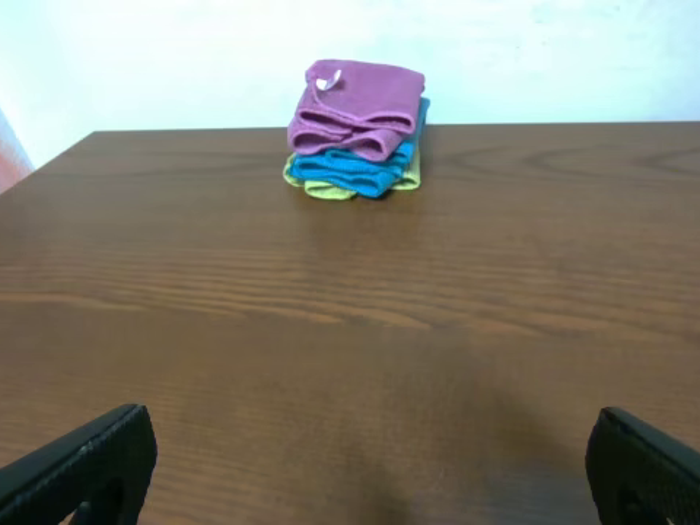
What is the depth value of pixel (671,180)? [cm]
43.4 centimetres.
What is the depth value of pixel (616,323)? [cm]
30.5 centimetres.
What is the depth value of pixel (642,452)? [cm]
7.5 centimetres.
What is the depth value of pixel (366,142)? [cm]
43.1 centimetres.
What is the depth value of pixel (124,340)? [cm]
34.4 centimetres.
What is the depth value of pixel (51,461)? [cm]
7.0 centimetres.
